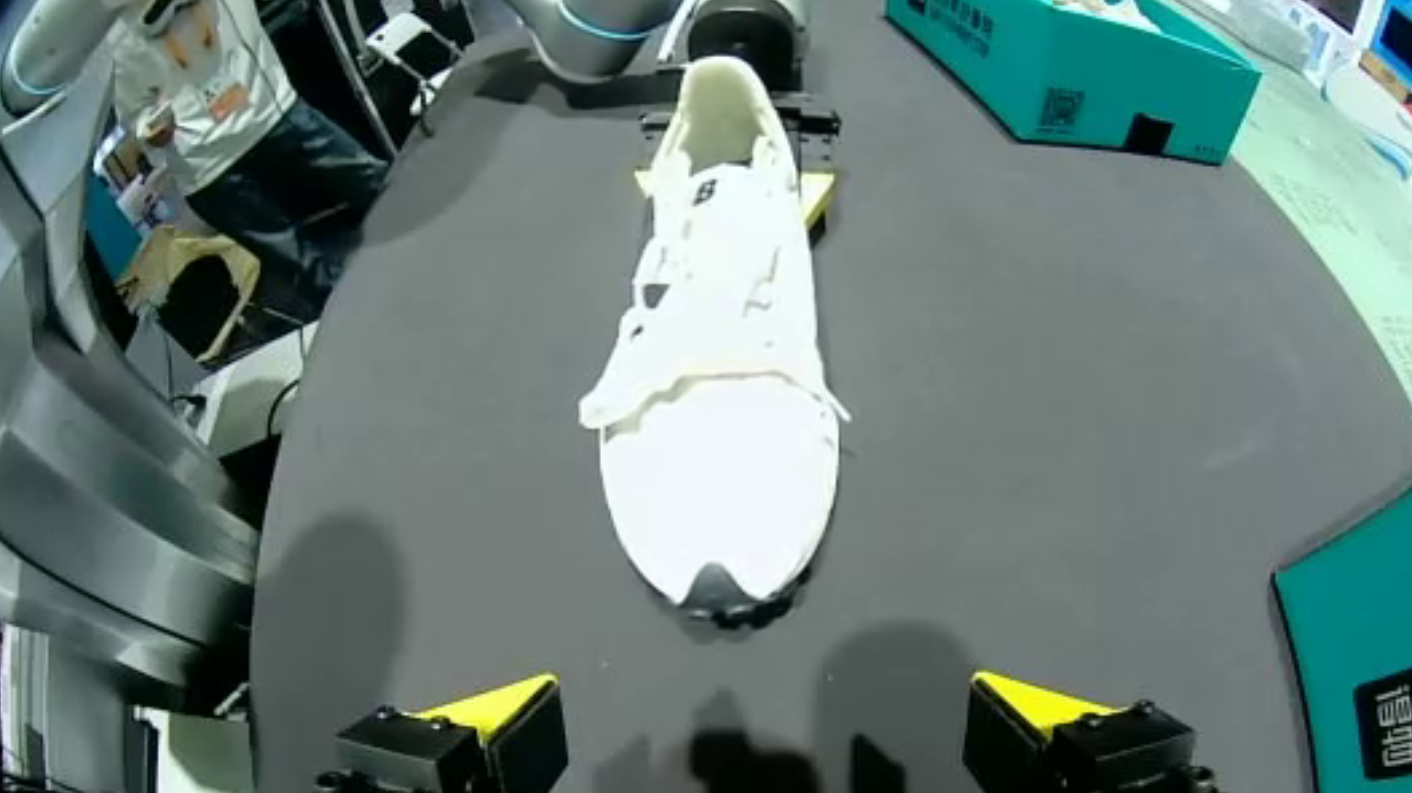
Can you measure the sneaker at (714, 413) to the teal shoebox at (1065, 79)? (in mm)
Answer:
427 mm
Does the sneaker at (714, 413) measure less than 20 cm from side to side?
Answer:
Yes
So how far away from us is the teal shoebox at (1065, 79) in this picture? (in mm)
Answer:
334 mm
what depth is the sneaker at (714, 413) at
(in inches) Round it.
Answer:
8 in
